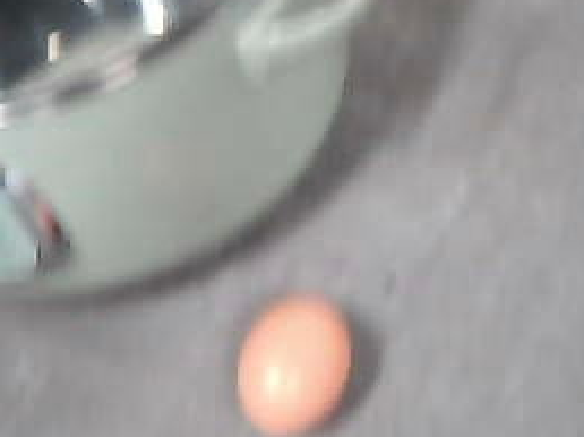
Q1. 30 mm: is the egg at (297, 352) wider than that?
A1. yes

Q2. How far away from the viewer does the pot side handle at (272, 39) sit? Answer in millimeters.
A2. 367 mm from the camera.

